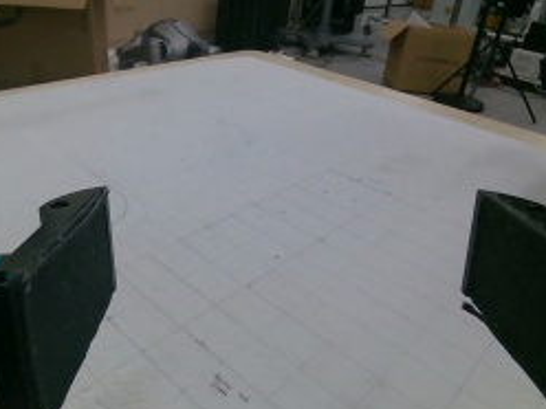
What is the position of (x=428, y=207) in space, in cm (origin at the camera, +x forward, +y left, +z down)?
(31.2, -9.8, 0.2)

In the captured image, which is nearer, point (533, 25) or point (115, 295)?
point (115, 295)

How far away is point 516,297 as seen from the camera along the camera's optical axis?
87 mm

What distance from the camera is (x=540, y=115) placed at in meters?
2.691

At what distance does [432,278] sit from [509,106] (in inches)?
111.63

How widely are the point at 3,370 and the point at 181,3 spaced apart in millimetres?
3238

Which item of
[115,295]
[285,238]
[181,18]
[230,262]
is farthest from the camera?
[181,18]

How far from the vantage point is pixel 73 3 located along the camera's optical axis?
195.4cm

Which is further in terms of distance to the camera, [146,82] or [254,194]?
[146,82]

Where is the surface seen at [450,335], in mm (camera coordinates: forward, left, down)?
(214, -76, 57)

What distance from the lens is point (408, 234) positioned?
0.282 metres

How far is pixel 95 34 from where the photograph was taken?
2132 mm

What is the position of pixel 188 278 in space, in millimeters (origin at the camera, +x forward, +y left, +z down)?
(224, 40, 35)

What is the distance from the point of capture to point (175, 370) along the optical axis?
0.179 meters

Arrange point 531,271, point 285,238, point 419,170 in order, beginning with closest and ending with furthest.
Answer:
point 531,271
point 285,238
point 419,170

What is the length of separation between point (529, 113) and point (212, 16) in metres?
2.047

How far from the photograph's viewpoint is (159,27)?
2.446 metres

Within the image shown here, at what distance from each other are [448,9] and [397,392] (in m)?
4.055

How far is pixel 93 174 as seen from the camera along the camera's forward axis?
0.979ft

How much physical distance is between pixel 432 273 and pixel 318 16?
380.8 cm

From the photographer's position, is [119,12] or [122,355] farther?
[119,12]

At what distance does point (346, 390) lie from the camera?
182 mm

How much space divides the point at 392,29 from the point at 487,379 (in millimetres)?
2783
